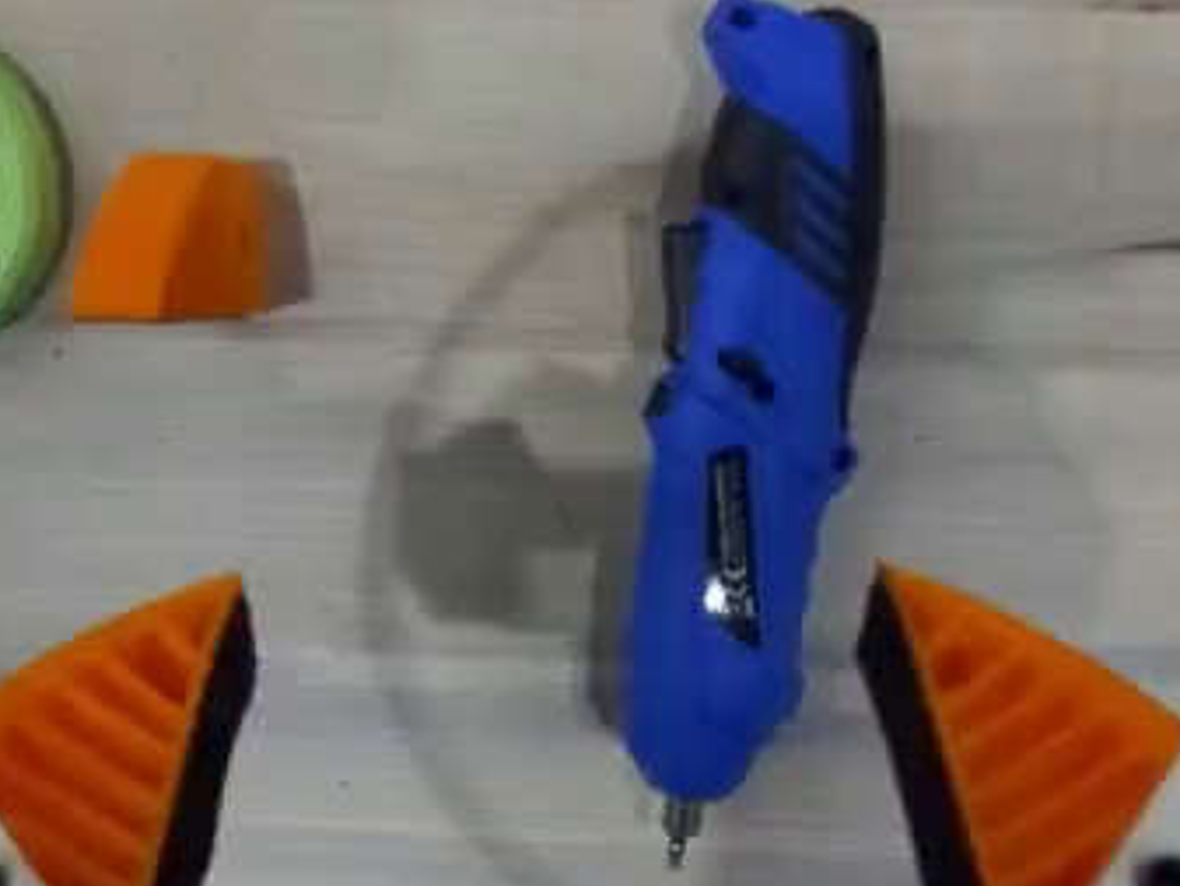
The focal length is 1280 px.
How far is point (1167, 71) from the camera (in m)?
0.334
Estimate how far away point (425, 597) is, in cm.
37.1
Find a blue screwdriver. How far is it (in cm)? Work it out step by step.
Position in the image: (775, 250)
Endpoints: (713, 800), (795, 13)
Span in the image = √((795 − 713)² + (800 − 13)²) = 791 px
Physical span ≈ 19.7 cm
Depth = focal length × physical span ÷ span in the image = 1280 × 19.7 ÷ 791 = 31.9 cm
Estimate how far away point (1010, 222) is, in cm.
34.3
